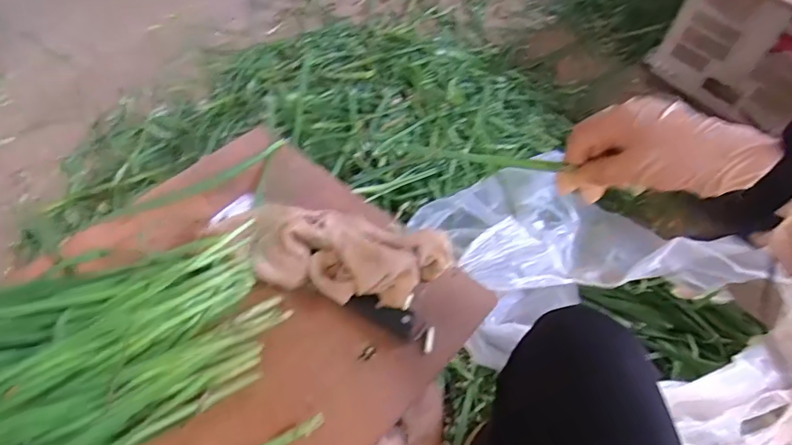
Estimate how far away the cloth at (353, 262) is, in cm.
54.2
